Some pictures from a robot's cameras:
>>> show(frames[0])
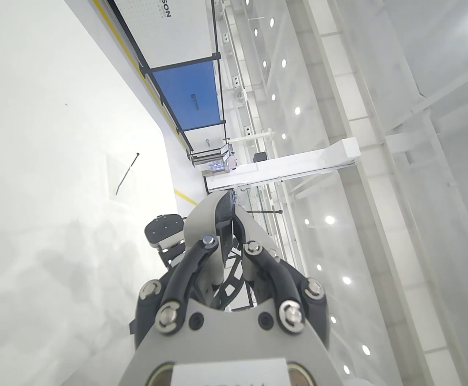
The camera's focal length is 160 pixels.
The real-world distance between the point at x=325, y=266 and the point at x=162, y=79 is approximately 456 cm.
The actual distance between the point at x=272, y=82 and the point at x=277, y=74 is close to 23 cm.
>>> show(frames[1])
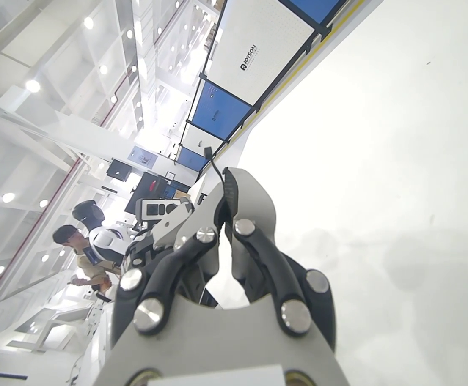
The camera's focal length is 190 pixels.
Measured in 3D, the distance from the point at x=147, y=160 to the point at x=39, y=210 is 282 cm.
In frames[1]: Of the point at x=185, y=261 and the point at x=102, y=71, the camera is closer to the point at x=185, y=261.
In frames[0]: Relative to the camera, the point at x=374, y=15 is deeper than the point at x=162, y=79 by 74 cm.
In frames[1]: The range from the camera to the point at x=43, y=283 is 480 cm.
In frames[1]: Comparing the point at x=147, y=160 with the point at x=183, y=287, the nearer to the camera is the point at x=183, y=287.
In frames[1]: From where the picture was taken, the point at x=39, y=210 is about 442 cm away.
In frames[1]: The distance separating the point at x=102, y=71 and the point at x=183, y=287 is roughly 553 cm.
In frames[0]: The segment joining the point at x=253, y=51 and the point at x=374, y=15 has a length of 295 cm.
